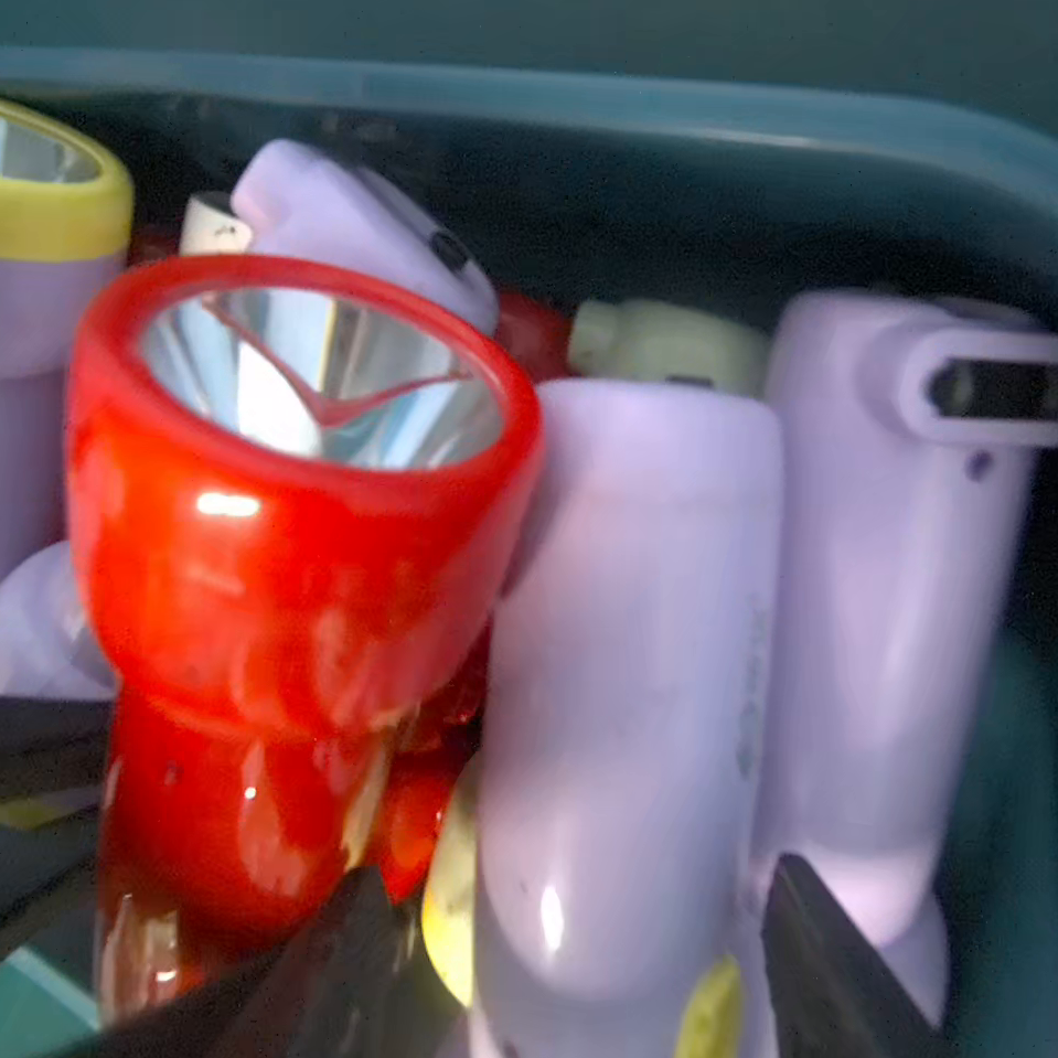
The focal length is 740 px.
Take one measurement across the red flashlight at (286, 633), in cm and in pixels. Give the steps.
Actual size ≈ 3.8 cm
Edges: (99, 637), (481, 630)
Apparent size = √((481 - 99)² + (637 - 630)²) = 382 px
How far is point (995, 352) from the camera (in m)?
0.088
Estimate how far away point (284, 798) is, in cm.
8.2
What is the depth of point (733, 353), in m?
0.117
